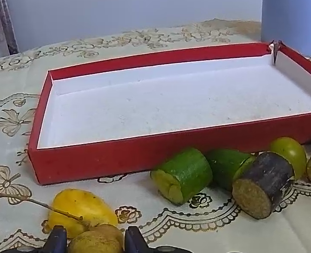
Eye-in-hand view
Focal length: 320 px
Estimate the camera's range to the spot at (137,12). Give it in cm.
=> 117.8 cm
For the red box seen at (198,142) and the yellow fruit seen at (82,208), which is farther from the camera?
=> the red box
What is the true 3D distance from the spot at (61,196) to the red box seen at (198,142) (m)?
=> 0.111 m
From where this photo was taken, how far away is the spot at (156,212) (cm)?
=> 22.3 cm
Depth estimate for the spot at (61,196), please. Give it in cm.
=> 20.2 cm
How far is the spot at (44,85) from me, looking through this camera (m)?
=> 0.350 m
